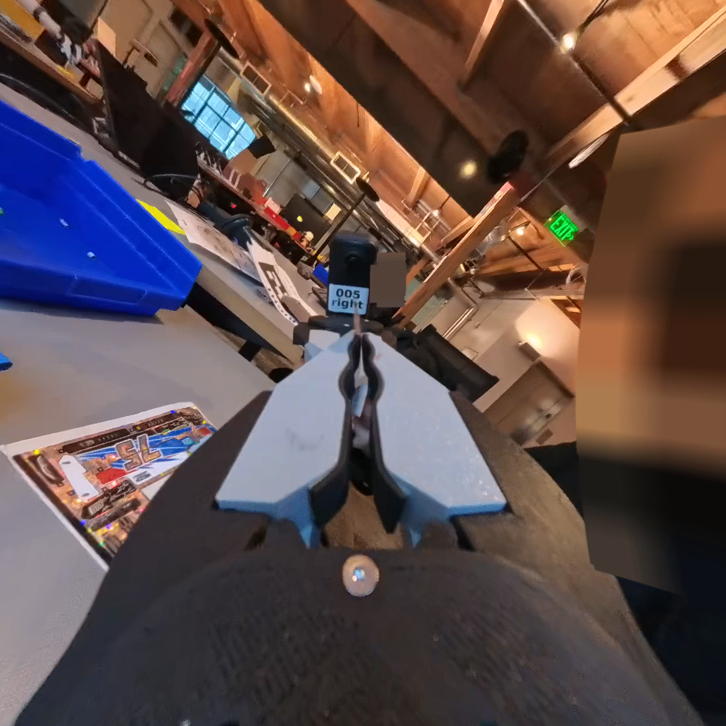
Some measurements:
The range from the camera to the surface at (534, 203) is 3.55m.
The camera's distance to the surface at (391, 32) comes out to 3.22m.
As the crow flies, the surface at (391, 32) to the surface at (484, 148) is 1.53m.
